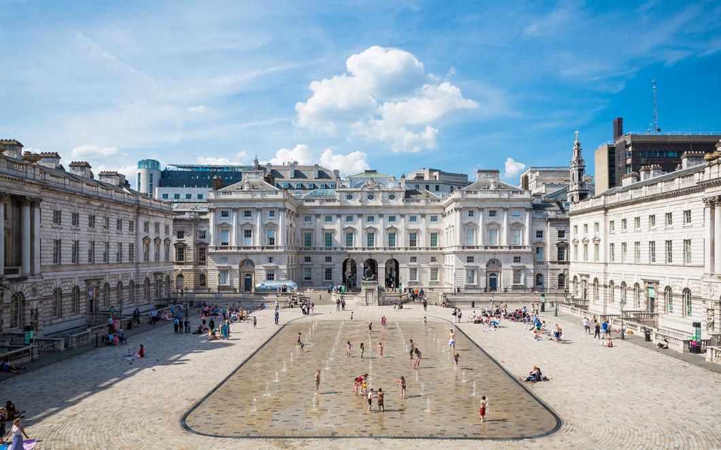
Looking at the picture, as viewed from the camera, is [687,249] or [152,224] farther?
[152,224]

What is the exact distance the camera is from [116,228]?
55125 mm

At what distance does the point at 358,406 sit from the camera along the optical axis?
81.1ft

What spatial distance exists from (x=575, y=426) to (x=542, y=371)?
32.7 feet

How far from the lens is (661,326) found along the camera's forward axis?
47.1m

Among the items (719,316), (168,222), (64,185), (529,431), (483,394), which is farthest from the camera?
(168,222)

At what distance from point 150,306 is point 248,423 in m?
44.6

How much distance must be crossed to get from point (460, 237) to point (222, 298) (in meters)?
35.3

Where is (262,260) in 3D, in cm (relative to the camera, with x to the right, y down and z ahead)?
(-1440, 527, 7788)

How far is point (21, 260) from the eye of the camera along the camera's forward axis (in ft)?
130

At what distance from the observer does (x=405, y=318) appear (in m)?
56.3

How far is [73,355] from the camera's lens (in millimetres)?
36125

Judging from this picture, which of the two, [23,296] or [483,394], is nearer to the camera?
[483,394]

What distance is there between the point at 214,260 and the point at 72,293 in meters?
31.7

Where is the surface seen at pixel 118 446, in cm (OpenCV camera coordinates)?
(-919, 842, 2002)

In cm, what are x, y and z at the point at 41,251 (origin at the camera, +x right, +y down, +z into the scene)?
(-2567, 211, 4244)

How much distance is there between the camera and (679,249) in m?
44.8

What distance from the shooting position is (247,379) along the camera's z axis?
97.4 feet

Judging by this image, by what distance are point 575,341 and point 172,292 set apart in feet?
169

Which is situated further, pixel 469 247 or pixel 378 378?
pixel 469 247

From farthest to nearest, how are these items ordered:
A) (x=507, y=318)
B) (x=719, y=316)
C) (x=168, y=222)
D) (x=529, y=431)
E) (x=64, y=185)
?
1. (x=168, y=222)
2. (x=507, y=318)
3. (x=64, y=185)
4. (x=719, y=316)
5. (x=529, y=431)

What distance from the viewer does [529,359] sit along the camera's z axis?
3550 centimetres

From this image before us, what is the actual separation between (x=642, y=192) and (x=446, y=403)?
121 ft
